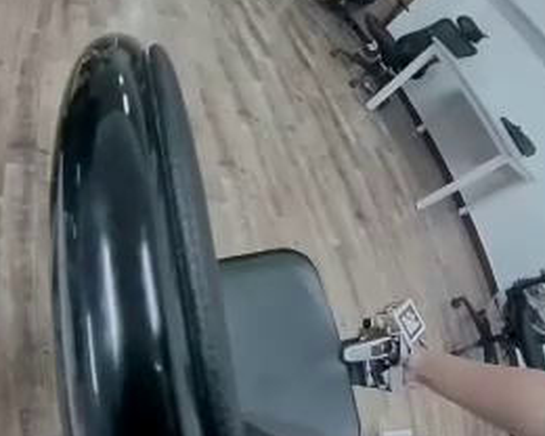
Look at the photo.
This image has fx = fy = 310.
3D dist the point at (59, 15) to the point at (403, 32) = 10.8 ft
3D dist the point at (292, 93) to the point at (476, 256) = 7.1 ft
3D dist the point at (445, 103) to the point at (321, 5) = 6.1 ft
the point at (445, 103) depth estimate = 10.1 ft
the point at (95, 9) range from camera = 4.4 ft
the point at (321, 5) camera range = 11.9 ft
the point at (476, 256)/the point at (403, 32) closer to camera = The point at (476, 256)
viewer distance to the point at (59, 15) = 3.9 ft
